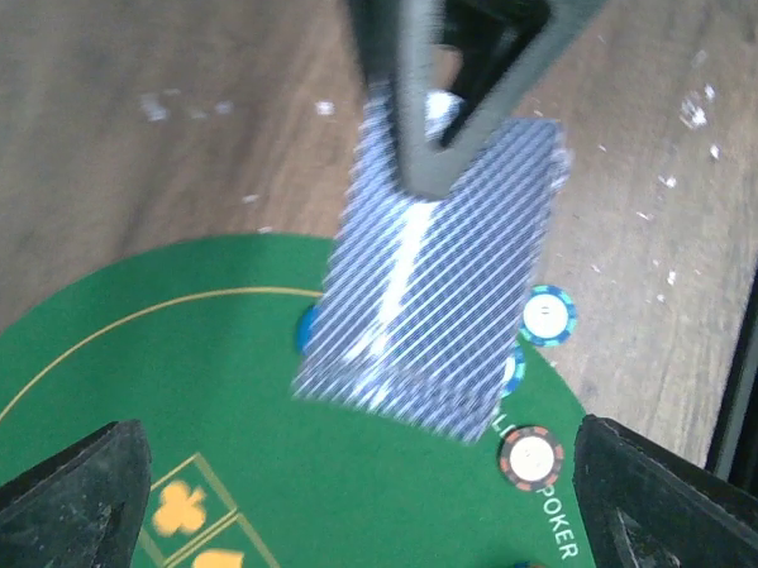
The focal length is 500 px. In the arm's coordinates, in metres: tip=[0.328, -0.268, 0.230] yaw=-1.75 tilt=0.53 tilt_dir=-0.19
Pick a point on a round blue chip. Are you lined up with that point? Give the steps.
Round blue chip: pixel (551, 315)
Spot straight below the gripper: (359, 403)
Offset right in the image ≈ 0.126 m
Offset up in the image ≈ 0.025 m
Image right, in the arm's axes = (cos(yaw), sin(yaw)) = (cos(-1.75), sin(-1.75)) = (-0.178, -0.984)
Image up, in the arm's axes = (-sin(yaw), cos(yaw)) = (0.984, -0.178)
Move = offset right × image right + offset up × image up = 0.126 × (-0.178, -0.984) + 0.025 × (0.984, -0.178) = (0.002, -0.128) m
Goal = tip + move = (0.328, -0.268) + (0.002, -0.128) = (0.330, -0.396) m
Distance to move = √(0.002² + (-0.128)²) = 0.128 m
Lined up (within 0.02 m)? 0.128 ≥ 0.02, so no
